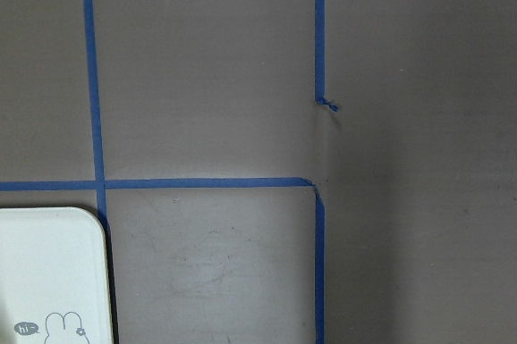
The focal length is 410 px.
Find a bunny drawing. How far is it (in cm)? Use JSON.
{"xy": [66, 343], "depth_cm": 47.8}
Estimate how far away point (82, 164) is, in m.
0.452
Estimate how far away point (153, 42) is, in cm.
43.4
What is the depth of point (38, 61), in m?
0.437
